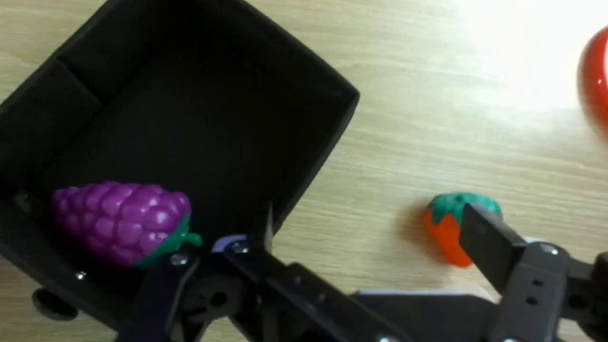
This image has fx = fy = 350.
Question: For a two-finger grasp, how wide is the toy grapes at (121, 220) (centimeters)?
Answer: about 4.5cm

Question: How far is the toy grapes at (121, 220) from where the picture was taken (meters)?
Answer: about 0.177m

